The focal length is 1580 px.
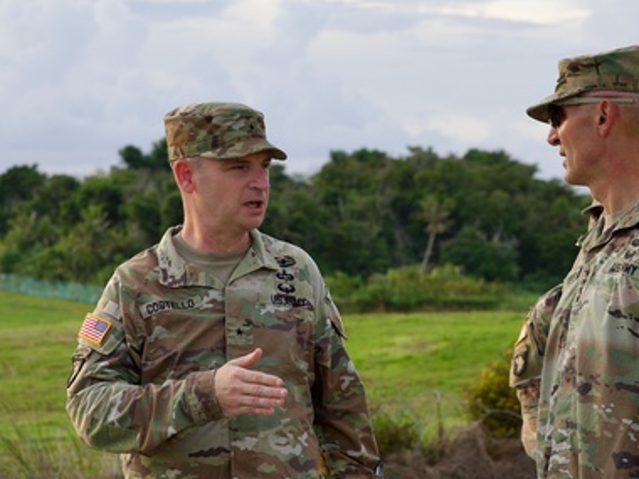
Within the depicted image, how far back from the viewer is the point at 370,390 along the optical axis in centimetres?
1726

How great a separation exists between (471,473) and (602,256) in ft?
26.4

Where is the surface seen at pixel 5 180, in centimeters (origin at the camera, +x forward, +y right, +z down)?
(5045, -991, -186)

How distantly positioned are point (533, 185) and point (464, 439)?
81.9ft

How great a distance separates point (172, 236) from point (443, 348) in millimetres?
17226

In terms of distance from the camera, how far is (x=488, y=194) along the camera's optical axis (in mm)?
36096

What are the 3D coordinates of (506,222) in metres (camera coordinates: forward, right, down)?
(35.27, 4.22, -0.38)

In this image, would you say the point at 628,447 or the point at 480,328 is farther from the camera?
the point at 480,328

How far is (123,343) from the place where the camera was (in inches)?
192

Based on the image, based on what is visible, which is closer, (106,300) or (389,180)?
(106,300)

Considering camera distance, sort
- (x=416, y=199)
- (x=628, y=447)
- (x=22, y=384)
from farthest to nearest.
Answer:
(x=416, y=199), (x=22, y=384), (x=628, y=447)

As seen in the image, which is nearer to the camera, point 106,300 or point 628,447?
point 628,447

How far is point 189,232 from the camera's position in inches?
197

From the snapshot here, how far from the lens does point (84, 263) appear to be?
41.5m

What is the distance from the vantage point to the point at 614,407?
4.11 m

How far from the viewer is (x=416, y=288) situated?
32.5m

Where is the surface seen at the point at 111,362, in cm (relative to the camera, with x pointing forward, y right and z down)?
(484, -63, 37)

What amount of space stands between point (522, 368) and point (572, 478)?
69 cm

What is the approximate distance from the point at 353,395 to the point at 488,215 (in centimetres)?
3063

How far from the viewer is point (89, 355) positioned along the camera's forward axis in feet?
16.0

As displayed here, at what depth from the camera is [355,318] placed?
1192 inches

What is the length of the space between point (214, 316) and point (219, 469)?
1.52 feet

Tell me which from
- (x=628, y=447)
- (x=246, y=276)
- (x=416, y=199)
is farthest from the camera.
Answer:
(x=416, y=199)
